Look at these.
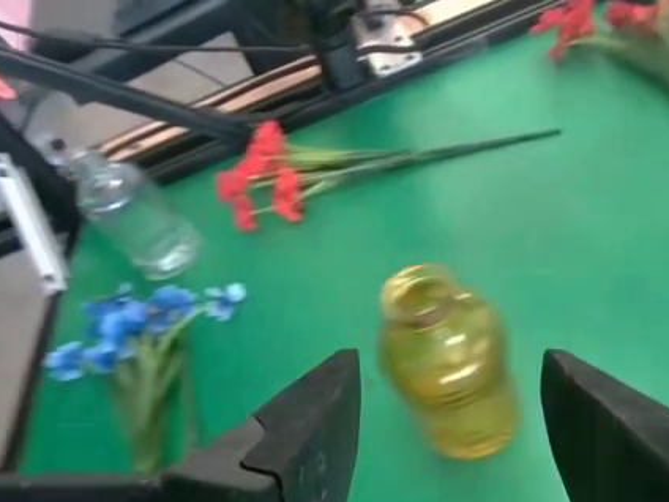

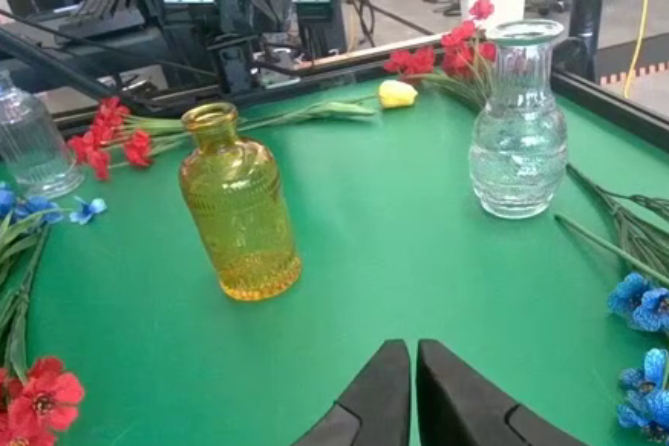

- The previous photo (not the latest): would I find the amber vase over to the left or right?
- Right.
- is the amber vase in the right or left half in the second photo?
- Left.
